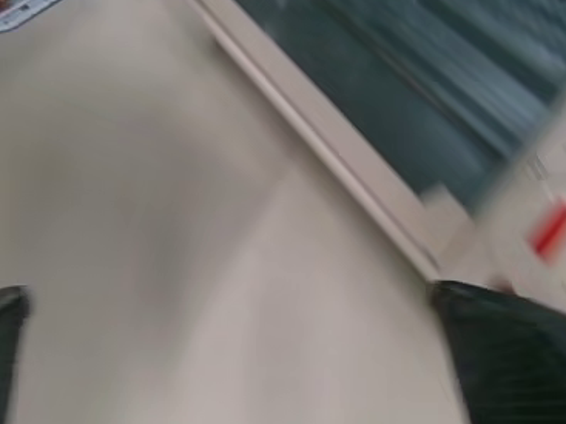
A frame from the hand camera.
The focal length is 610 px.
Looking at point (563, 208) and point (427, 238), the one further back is point (427, 238).
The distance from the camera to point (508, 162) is 26cm.
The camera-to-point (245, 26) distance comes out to 37cm.
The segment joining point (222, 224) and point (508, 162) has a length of 14cm.
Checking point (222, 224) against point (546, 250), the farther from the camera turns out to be point (222, 224).
